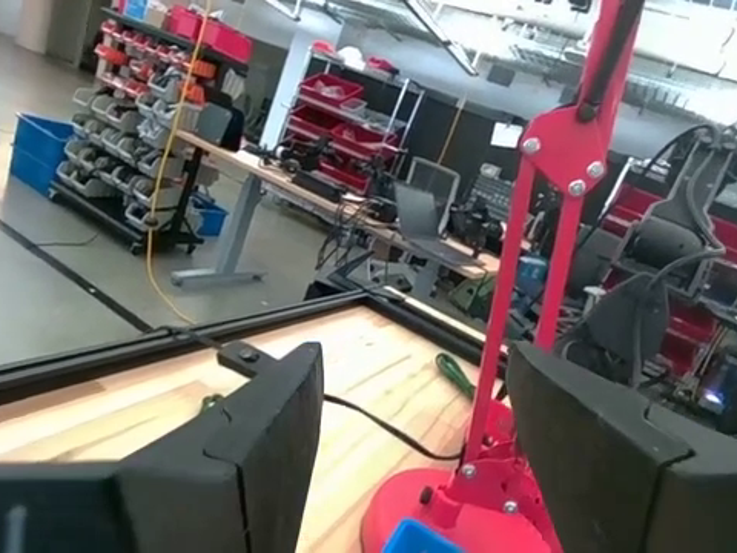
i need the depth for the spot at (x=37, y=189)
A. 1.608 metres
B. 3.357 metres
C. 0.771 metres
B. 3.357 metres
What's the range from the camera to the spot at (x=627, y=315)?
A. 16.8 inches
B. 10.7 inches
A. 16.8 inches
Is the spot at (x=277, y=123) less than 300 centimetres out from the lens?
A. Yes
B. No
B. No
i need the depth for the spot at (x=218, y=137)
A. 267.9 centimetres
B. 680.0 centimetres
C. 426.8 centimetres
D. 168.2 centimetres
A. 267.9 centimetres
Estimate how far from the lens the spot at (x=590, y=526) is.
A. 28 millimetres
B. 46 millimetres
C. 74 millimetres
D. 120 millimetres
C. 74 millimetres
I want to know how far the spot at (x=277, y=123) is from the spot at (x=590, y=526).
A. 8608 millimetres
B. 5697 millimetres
B. 5697 millimetres
